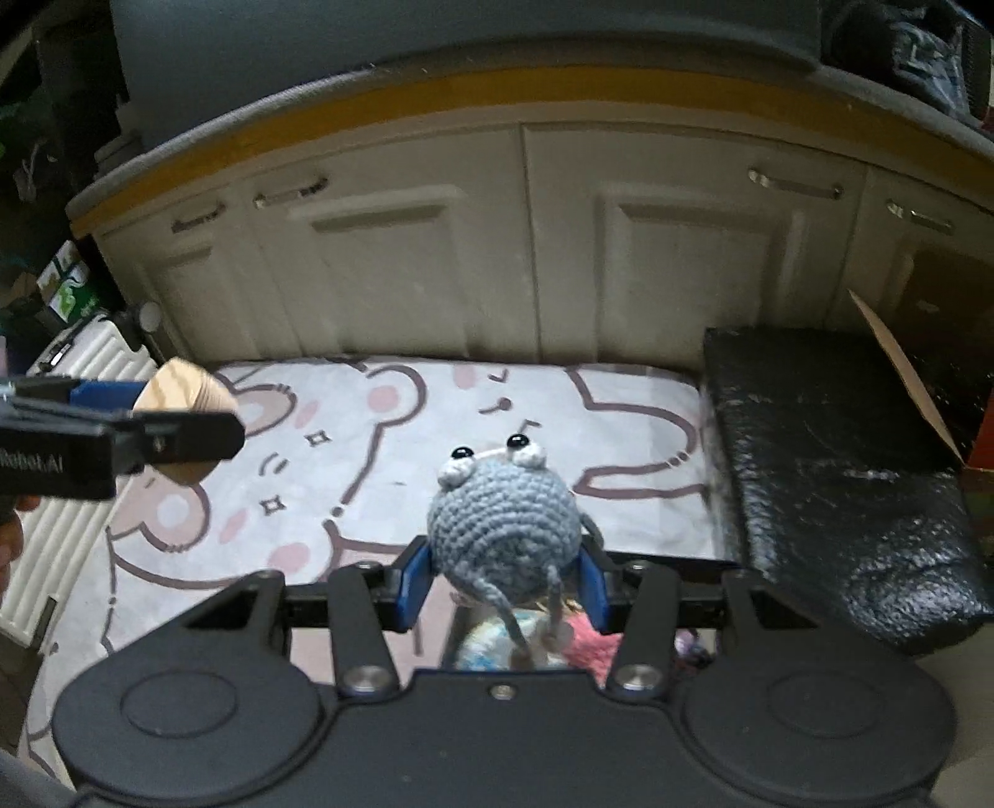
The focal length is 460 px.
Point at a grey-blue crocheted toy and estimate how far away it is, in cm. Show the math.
Pixel: (502, 517)
Endpoints: (443, 466), (561, 578)
Size in the image = sqrt((561 - 443)**2 + (578 - 466)**2) = 163 px
Physical size ~ 4.4 cm
Depth = focal length * physical size / size in the image = 460 * 4.4 / 163 = 12.4 cm
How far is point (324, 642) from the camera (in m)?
0.337
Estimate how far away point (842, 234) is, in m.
0.358
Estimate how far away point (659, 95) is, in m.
0.297
